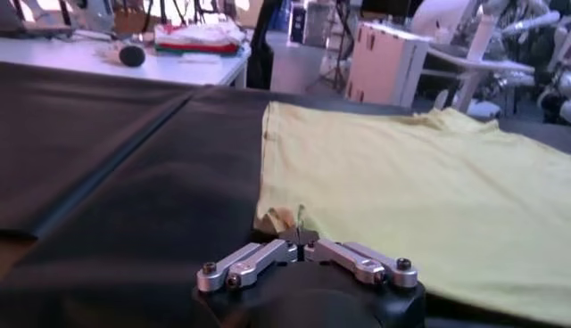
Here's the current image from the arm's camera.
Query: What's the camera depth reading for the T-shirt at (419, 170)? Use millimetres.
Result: The T-shirt at (419, 170) appears at a camera distance of 456 millimeters.
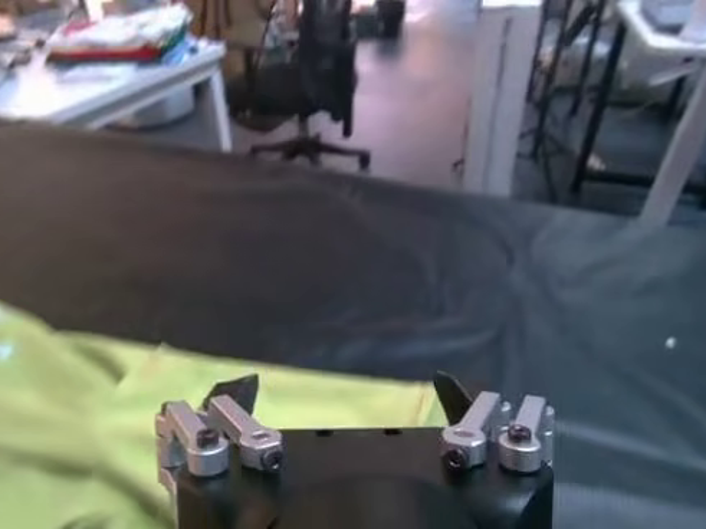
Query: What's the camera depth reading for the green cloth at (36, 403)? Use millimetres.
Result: The green cloth at (36, 403) appears at a camera distance of 281 millimeters.
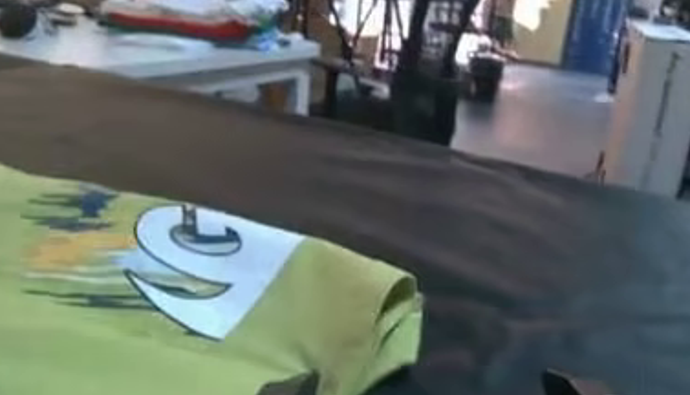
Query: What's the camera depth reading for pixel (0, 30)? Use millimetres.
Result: Pixel (0, 30) appears at a camera distance of 1002 millimeters.
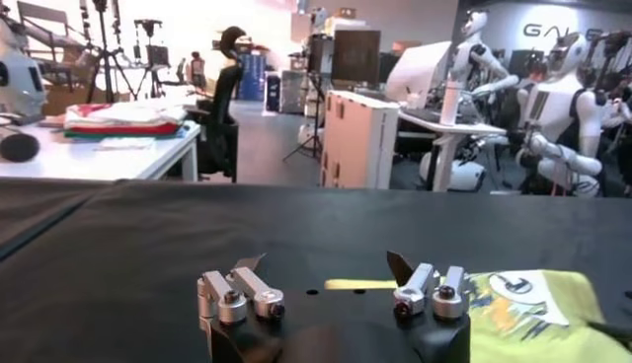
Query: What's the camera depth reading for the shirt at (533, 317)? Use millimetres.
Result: The shirt at (533, 317) appears at a camera distance of 306 millimeters.
